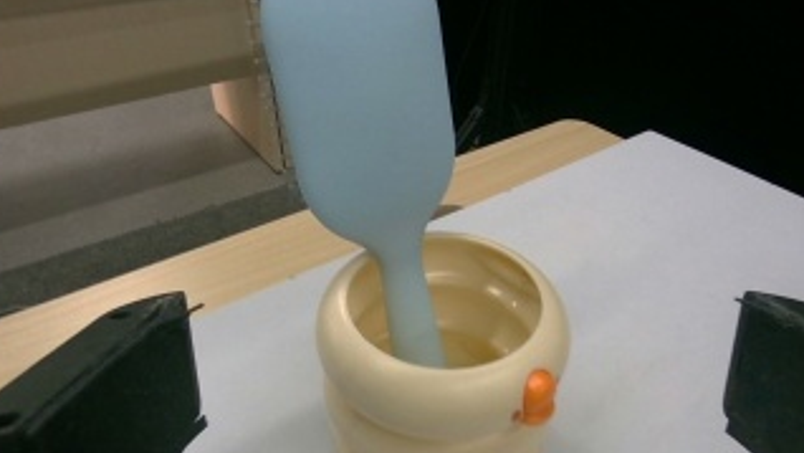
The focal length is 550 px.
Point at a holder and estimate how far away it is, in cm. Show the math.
Position in the image: (446, 406)
Endpoints: (327, 377), (557, 377)
Size in pixels = 557 − 327 = 230 px
Real size ≈ 8.5 cm
Distance from the camera = focal length × real size ÷ size in pixels = 550 × 8.5 ÷ 230 = 20.3 cm
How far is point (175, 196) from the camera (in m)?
1.730
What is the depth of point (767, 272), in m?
0.402
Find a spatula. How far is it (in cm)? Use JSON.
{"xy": [362, 107], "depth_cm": 20.0}
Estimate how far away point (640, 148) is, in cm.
54.4
